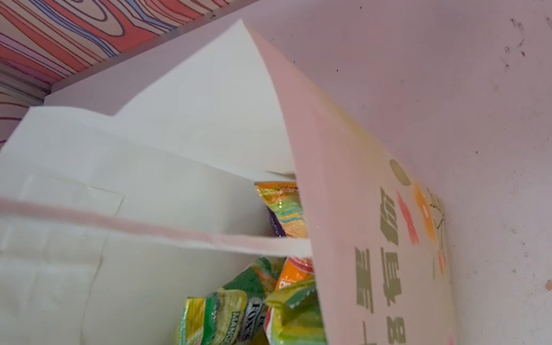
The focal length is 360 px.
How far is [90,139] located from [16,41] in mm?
667

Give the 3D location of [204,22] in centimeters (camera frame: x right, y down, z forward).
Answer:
(-10.3, -22.0, 61.7)

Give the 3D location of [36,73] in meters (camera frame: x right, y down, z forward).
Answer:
(-0.442, -0.174, 0.809)

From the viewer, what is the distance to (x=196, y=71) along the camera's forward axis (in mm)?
144

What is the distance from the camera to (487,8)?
0.333 meters

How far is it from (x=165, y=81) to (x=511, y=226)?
272 millimetres

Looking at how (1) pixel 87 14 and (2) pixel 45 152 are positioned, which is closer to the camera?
(2) pixel 45 152

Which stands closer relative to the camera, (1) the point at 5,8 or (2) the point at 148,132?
(2) the point at 148,132

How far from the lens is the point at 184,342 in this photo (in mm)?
227

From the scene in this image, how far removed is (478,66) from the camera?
1.056 feet

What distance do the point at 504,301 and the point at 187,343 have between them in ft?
0.771

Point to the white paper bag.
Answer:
(37, 318)

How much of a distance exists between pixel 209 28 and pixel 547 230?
51.2 cm

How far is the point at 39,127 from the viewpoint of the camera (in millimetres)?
190

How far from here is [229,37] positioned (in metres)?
0.122

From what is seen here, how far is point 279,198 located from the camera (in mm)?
229

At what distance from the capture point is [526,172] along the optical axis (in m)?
0.271

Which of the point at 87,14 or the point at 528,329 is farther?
the point at 87,14
